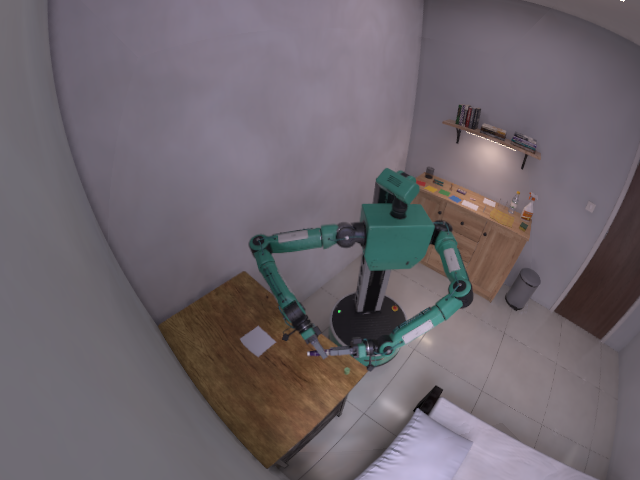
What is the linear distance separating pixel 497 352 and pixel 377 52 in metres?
2.557

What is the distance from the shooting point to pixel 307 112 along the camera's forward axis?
140.0cm

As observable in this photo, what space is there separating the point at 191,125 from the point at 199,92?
0.142 metres

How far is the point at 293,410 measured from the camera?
0.922 m

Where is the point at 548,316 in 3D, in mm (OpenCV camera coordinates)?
(2395, 802, 2033)

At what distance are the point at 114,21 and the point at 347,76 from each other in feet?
4.407

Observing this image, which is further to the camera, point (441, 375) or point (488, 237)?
point (488, 237)

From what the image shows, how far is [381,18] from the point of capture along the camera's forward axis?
1417 mm

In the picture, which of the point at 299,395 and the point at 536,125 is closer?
the point at 299,395

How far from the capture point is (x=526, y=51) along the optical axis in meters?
1.321

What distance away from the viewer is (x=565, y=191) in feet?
5.301

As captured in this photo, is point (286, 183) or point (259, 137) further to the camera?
point (286, 183)

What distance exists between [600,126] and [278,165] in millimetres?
2495

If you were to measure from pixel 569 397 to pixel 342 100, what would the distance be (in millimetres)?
3030

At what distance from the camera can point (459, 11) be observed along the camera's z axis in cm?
149.8

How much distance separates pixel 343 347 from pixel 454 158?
2.129 metres

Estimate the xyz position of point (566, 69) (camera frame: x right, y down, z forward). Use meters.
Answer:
(1.913, -1.323, 1.153)

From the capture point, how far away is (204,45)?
31.82 inches

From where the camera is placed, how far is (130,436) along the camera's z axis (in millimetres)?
130

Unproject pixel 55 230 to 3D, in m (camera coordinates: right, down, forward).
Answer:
(-0.329, -0.012, 0.220)

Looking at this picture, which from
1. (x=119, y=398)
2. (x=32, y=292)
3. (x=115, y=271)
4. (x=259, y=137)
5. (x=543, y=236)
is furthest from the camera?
(x=543, y=236)

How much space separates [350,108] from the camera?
1651mm

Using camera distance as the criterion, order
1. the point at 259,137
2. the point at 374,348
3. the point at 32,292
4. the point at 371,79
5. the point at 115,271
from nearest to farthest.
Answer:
the point at 32,292
the point at 115,271
the point at 374,348
the point at 259,137
the point at 371,79
